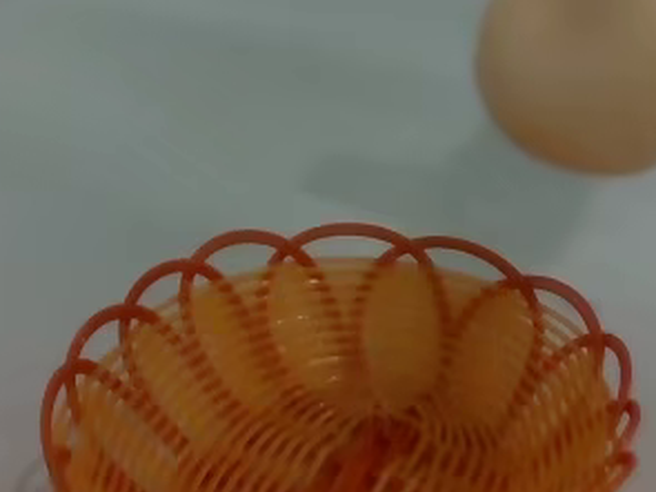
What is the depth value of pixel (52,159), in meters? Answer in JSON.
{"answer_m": 0.540}
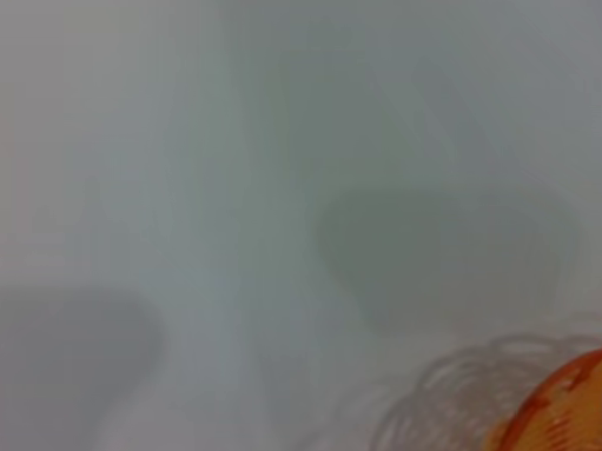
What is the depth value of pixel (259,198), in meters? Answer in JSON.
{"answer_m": 0.243}
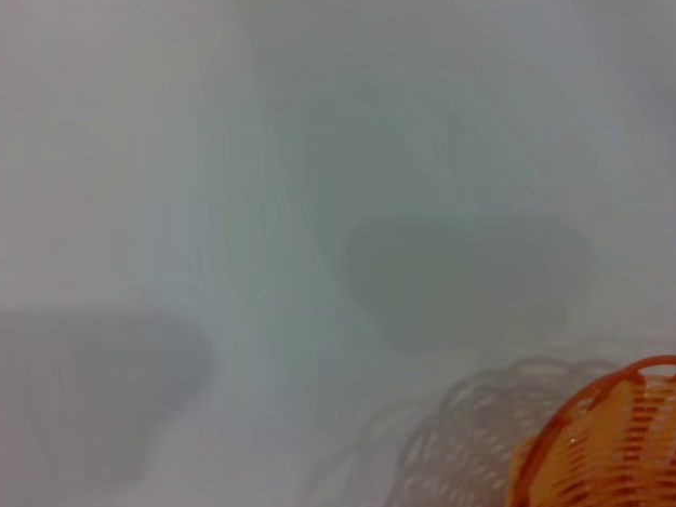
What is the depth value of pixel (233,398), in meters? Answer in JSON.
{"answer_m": 0.201}
